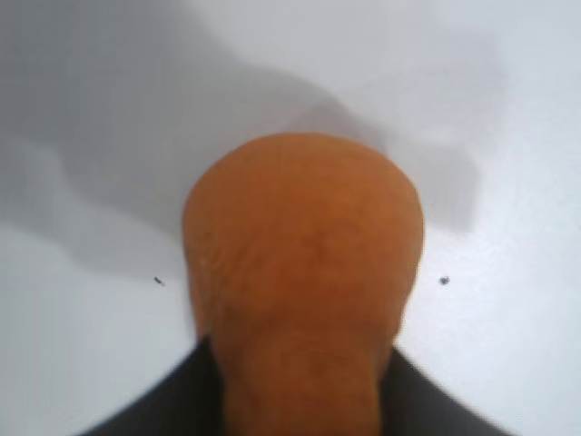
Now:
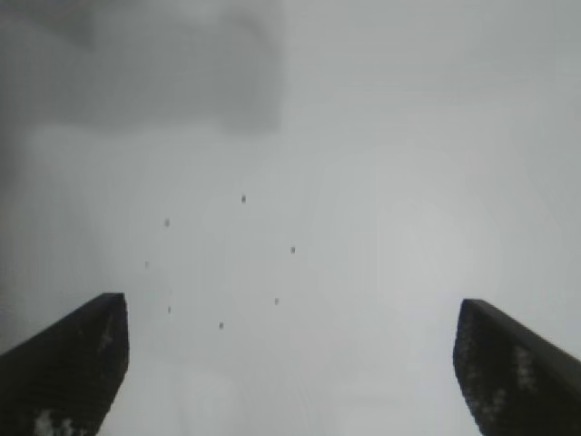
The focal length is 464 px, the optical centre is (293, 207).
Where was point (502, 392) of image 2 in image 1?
on the gripper
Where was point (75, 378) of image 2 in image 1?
on the gripper
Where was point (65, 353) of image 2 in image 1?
on the gripper
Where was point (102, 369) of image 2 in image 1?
on the gripper
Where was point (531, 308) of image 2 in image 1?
out of view
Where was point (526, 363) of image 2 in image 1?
on the gripper
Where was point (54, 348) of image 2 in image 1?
on the gripper
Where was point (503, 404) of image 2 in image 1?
on the gripper
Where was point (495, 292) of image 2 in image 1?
out of view
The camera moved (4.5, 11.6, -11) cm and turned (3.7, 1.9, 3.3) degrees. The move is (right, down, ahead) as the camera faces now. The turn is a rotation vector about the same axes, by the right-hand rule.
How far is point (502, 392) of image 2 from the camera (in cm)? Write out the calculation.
Same point in image 1: it moves with the camera, so can't triangulate
Estimated depth ≈ 10.0 cm
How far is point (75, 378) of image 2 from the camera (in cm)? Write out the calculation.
Same point in image 1: it moves with the camera, so can't triangulate
Estimated depth ≈ 9.4 cm
